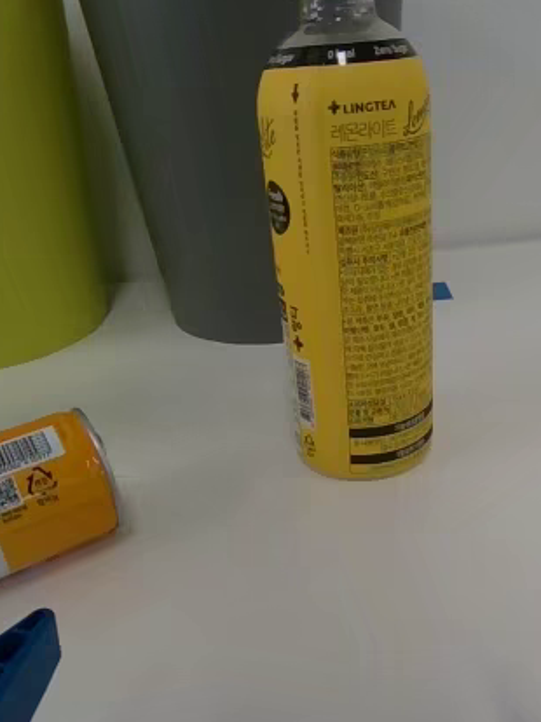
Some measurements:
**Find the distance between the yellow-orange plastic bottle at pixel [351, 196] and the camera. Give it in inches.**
9.4 in

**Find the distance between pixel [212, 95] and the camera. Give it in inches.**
14.7 in

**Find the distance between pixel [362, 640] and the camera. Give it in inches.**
8.4 in

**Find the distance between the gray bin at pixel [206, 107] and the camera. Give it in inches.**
14.8 in

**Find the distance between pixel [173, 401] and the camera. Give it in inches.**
15.1 in

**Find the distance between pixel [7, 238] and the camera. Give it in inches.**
17.0 in

